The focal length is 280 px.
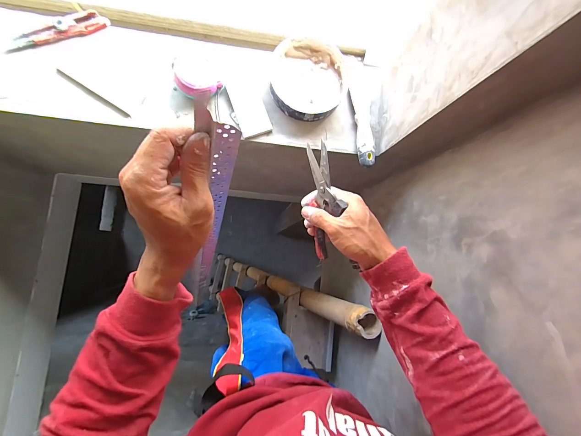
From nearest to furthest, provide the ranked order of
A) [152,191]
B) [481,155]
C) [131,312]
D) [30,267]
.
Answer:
[152,191]
[131,312]
[481,155]
[30,267]

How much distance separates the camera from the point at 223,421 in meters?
0.343

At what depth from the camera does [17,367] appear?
0.918 meters

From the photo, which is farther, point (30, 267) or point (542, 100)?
point (30, 267)

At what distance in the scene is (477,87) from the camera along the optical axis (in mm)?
319

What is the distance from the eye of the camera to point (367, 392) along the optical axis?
68.7cm

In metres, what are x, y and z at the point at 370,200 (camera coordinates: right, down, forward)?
(0.226, -0.049, 0.797)

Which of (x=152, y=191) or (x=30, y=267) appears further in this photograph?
(x=30, y=267)

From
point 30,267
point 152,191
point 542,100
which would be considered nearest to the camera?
point 152,191

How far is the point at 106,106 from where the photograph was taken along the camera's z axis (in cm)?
49.5

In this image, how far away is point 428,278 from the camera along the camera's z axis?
0.311 m

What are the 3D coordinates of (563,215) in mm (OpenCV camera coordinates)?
(281, -3, 290)

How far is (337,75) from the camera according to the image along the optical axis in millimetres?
562

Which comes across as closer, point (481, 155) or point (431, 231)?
point (481, 155)

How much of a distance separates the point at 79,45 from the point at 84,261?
961 mm

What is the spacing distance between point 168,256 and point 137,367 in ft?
0.374

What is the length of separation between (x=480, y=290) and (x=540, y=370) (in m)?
0.107

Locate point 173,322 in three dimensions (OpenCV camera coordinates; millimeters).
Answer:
(-118, 106, 285)

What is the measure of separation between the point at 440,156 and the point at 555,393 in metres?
0.361

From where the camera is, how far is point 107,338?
0.809ft

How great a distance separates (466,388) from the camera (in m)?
0.276

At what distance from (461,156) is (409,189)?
0.485ft

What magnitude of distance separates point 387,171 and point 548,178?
14.61 inches
